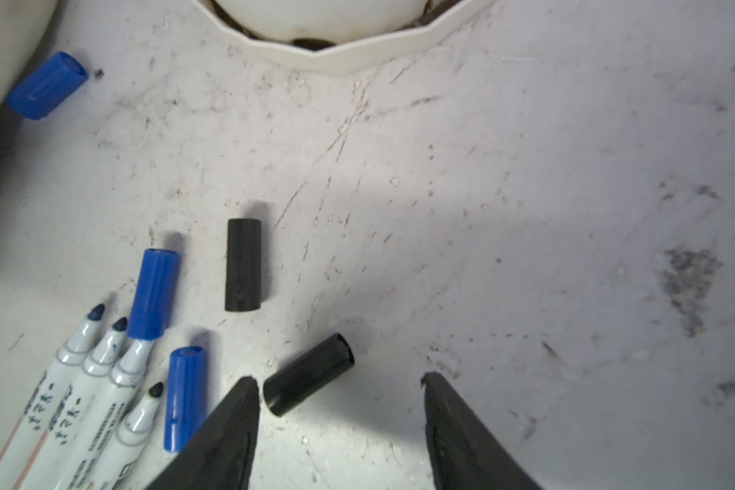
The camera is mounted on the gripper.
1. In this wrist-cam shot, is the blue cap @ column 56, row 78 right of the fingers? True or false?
False
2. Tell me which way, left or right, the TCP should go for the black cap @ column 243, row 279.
Left
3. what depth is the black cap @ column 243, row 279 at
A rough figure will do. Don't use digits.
Eleven centimetres
